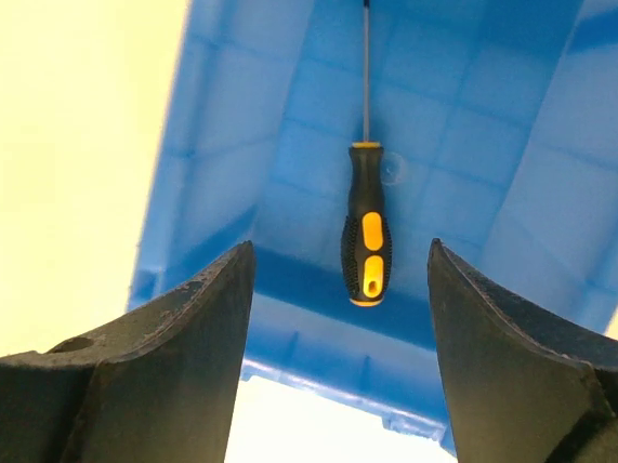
Q: If the end effector travels 4 inches straight along where it's pointed, does it stop short of the screwdriver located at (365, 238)?
A: no
Q: Is the screwdriver on the gripper's right or left side?
A: right
